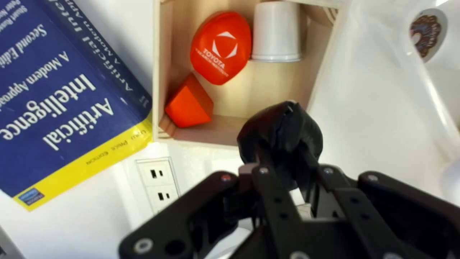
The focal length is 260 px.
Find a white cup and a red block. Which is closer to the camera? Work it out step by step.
White cup: at (276, 30), depth ≈ 21.1 cm
Red block: at (190, 102), depth ≈ 23.5 cm
Compare the depths: 21.1 < 23.5
Answer: white cup
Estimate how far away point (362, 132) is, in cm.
30.6
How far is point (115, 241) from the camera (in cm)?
37.6
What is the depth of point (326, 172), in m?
0.125
